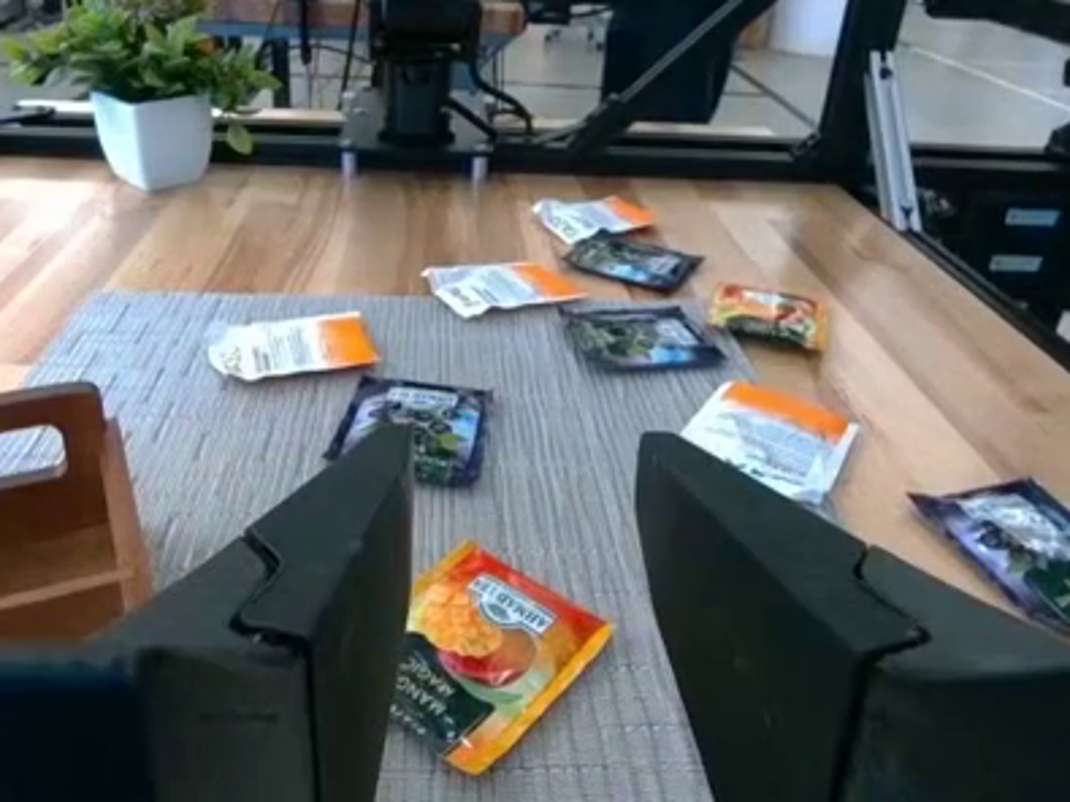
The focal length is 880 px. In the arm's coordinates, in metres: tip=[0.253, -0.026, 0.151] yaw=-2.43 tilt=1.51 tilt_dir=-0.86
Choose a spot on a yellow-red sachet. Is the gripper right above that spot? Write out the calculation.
Yellow-red sachet: at (494, 635)
Where the gripper would land: below the picture
Offset right in the picture ≈ 0.005 m
Offset up in the picture ≈ 0.127 m
Picture right, in the arm's axes = (cos(yaw), sin(yaw)) = (cos(-2.43), sin(-2.43)) = (-0.757, -0.653)
Picture up, in the arm's axes = (-sin(yaw), cos(yaw)) = (0.653, -0.757)
Move = offset right × picture right + offset up × picture up = 0.005 × (-0.757, -0.653) + 0.127 × (0.653, -0.757) = (0.079, -0.099) m
New position = tip + move = (0.253, -0.026) + (0.079, -0.099) = (0.332, -0.125) m
Length of the move = √(0.079² + (-0.099)²) = 0.127 m
Lined up (within 0.02 m)? 0.127 ≥ 0.02, so no
